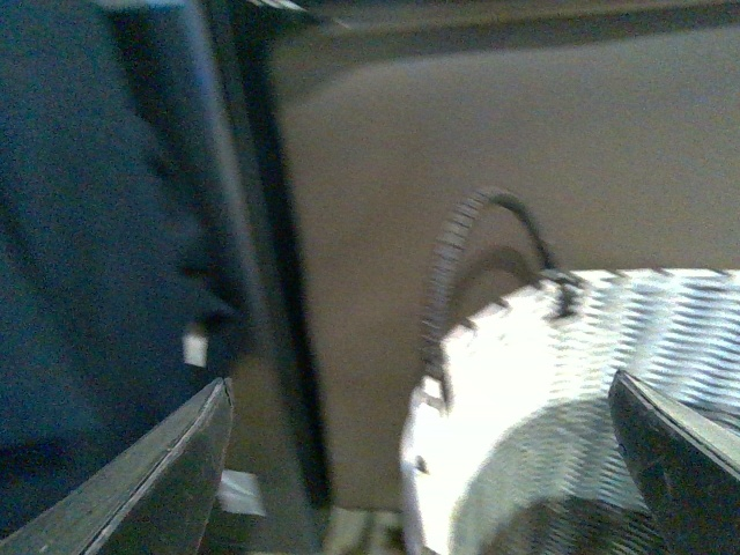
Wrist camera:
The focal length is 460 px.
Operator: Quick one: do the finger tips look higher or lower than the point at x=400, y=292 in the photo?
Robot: lower
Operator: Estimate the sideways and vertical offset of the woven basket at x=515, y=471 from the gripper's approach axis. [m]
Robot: right: 0.118 metres, then down: 0.274 metres
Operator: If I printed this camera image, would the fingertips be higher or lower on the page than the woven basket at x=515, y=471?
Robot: higher
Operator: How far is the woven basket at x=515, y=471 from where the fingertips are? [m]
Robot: roughly 0.354 metres
